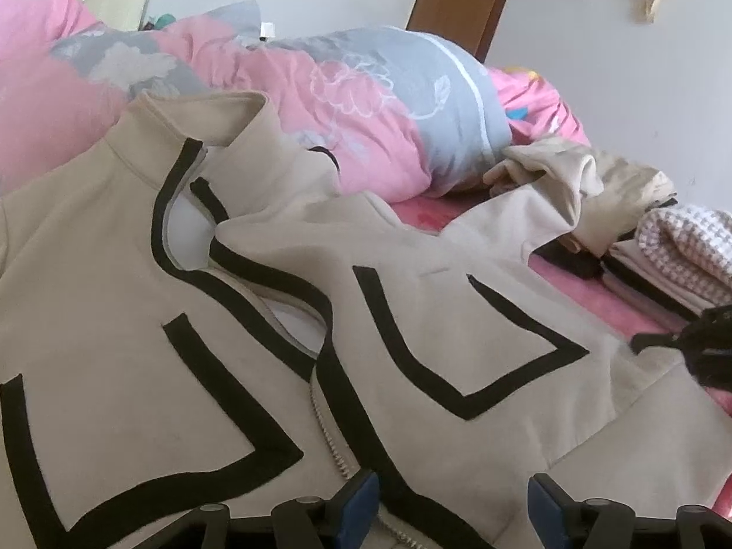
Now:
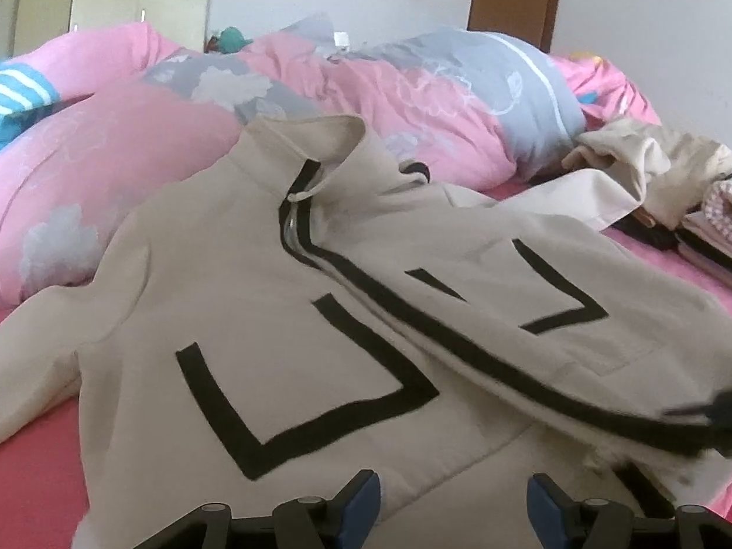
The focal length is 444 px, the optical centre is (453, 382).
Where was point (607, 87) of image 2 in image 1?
[539, 104]
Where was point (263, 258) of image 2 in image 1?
[122, 266]
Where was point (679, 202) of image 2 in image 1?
[608, 228]
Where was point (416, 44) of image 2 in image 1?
[341, 37]
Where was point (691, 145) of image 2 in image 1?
[626, 169]
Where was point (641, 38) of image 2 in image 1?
[578, 63]
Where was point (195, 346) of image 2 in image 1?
[19, 379]
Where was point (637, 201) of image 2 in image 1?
[569, 225]
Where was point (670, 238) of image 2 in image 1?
[594, 266]
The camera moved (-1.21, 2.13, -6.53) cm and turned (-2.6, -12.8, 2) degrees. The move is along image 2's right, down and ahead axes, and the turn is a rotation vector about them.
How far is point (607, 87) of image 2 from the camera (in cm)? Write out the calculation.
Match in image 1: (539, 104)
Lens distortion: too large to triangulate
Depth by eye ≈ 69.6 cm
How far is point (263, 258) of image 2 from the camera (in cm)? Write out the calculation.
Match in image 1: (122, 266)
Lens distortion: too large to triangulate
Depth by eye ≈ 34.0 cm
